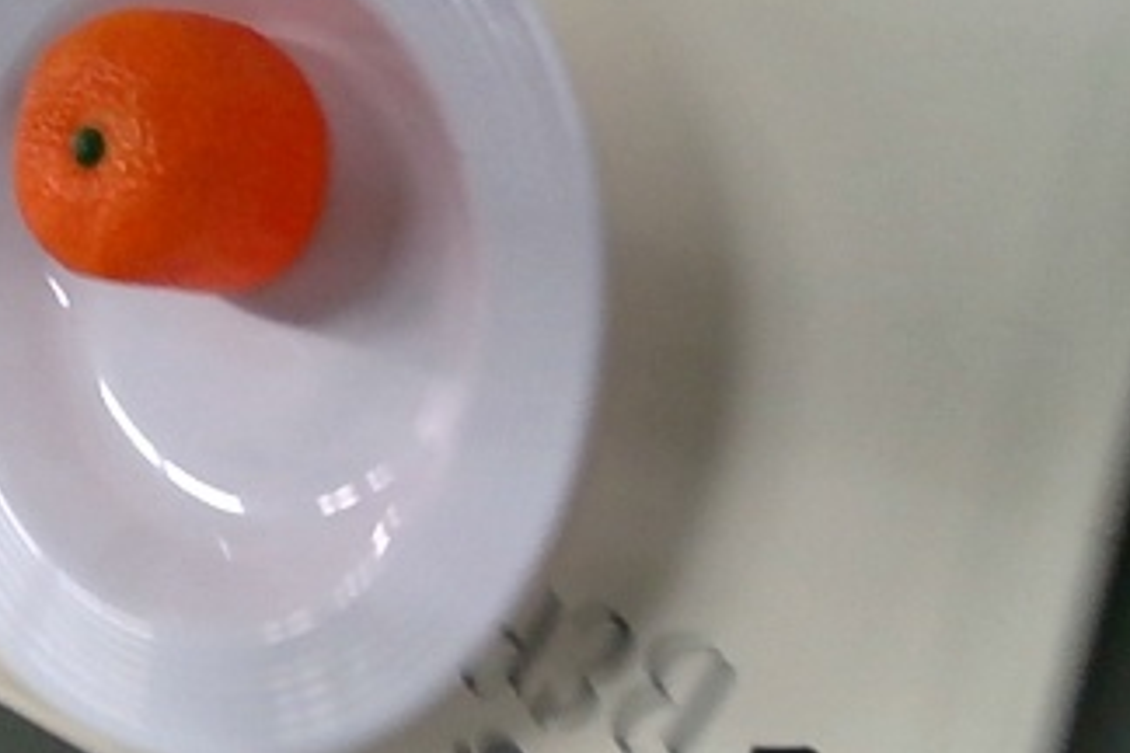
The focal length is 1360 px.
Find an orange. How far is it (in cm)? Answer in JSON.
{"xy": [169, 151], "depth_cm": 27.9}
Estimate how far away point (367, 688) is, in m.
0.305
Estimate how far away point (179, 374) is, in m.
0.357
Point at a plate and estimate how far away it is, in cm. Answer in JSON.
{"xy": [340, 528], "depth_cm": 32.9}
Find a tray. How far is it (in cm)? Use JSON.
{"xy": [929, 176], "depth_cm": 25.9}
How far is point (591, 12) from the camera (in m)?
0.296
